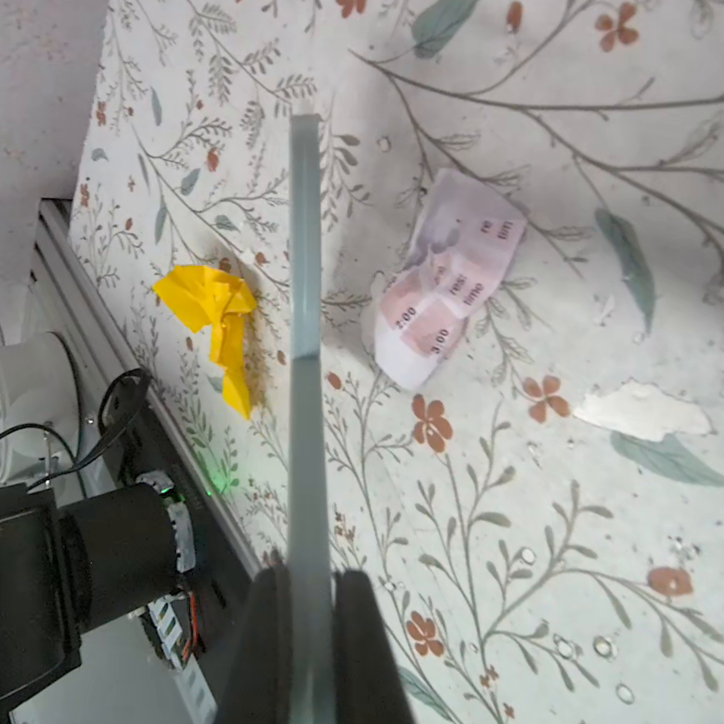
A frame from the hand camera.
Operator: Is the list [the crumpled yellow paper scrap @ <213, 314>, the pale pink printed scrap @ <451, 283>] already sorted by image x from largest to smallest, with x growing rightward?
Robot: No
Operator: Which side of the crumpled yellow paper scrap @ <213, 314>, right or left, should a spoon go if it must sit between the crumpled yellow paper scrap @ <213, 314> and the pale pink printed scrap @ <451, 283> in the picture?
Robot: Right
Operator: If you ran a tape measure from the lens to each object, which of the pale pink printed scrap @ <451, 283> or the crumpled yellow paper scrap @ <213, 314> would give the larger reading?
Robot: The crumpled yellow paper scrap
